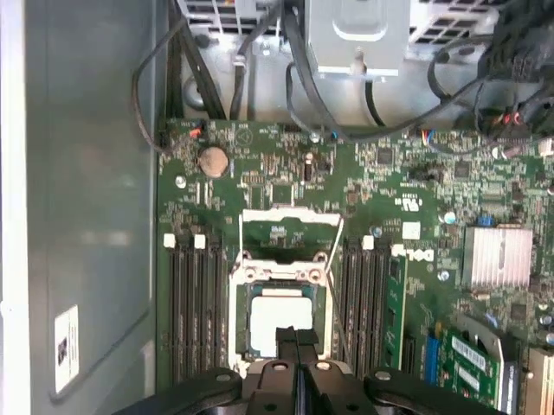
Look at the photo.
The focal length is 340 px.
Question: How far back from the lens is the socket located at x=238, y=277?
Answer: about 9.9 inches

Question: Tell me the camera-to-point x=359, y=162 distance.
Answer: about 10.0 inches

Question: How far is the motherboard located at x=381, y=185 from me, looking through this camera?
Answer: about 10.0 inches

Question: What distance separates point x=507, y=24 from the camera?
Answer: about 7.5 inches

